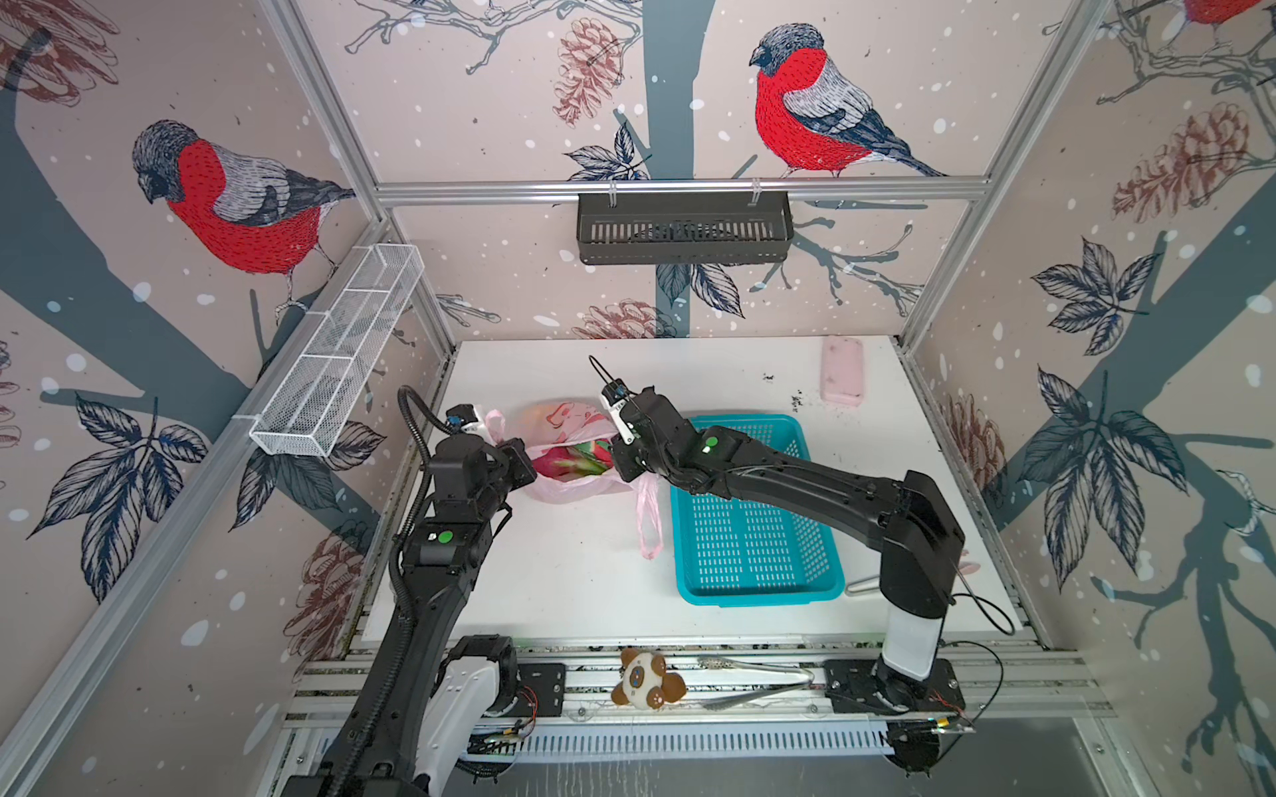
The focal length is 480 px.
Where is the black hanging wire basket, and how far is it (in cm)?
(612, 231), 97.3 cm
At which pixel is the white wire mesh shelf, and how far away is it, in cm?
(304, 417), 71.1 cm
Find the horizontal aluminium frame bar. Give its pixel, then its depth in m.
(383, 191), 0.957 m
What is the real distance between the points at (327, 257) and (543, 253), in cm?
42.1
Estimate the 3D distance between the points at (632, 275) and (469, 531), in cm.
75.7
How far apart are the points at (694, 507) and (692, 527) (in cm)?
4.9
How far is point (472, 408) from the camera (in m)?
0.703
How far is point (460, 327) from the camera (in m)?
1.263
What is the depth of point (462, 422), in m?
0.678
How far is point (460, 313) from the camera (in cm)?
123.4
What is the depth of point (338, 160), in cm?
88.9
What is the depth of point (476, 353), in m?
1.271
